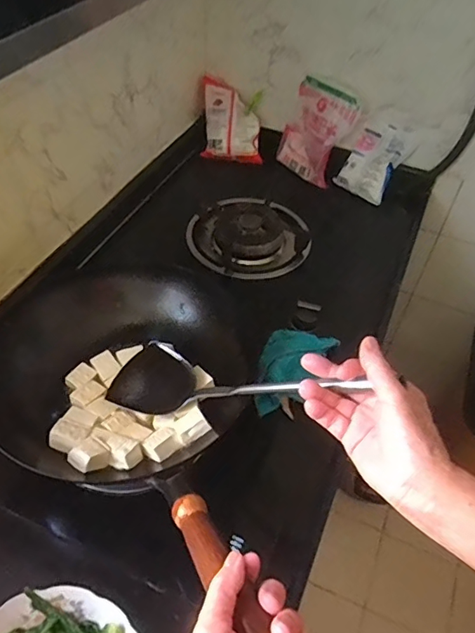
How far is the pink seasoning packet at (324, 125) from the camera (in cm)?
112.4
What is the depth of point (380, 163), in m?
1.085
